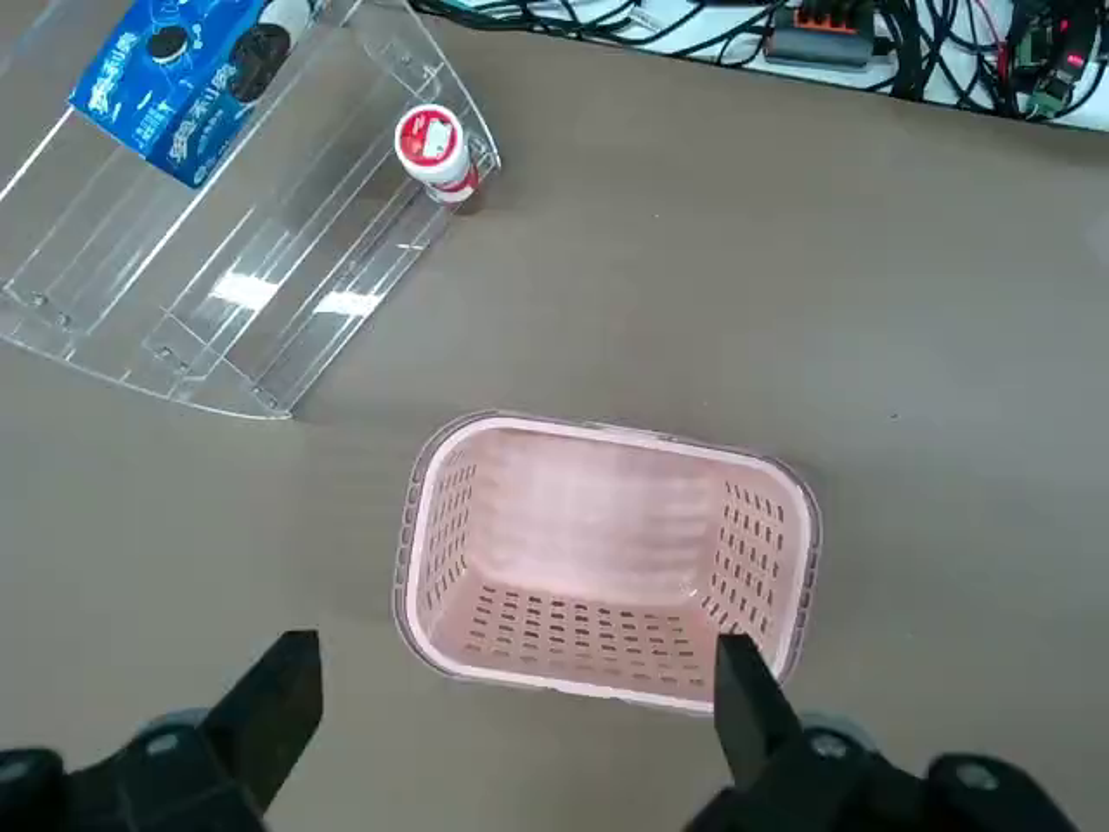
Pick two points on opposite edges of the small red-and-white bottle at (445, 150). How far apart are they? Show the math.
Physical size ≈ 5.4 cm
Edge pixels: (406, 170), (468, 139)
Apparent size = √((468 − 406)² + (170 − 139)²) = 69 px
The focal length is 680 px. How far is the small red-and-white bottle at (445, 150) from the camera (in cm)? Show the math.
Depth = focal length × physical size ÷ apparent size = 680 × 5.4 ÷ 69 = 53.2 cm
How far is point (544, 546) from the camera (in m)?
0.66
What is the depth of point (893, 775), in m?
0.10
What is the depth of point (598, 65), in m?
0.63
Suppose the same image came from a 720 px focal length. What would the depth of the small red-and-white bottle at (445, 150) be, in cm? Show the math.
Depth = focal length × physical size ÷ apparent size = 720 × 5.4 ÷ 69 = 56.3 cm
